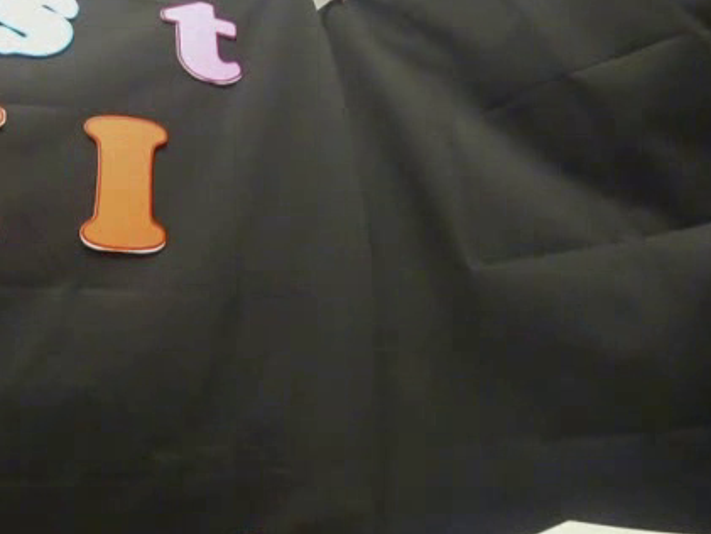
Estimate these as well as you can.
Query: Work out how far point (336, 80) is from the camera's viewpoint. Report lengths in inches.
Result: 56.7 inches
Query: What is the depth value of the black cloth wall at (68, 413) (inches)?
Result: 34.7 inches
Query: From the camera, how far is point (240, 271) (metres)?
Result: 1.141 metres
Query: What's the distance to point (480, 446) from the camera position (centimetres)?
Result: 112.9 centimetres
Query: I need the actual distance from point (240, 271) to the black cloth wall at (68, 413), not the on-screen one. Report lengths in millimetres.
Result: 491 millimetres
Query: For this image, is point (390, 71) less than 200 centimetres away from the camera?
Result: yes
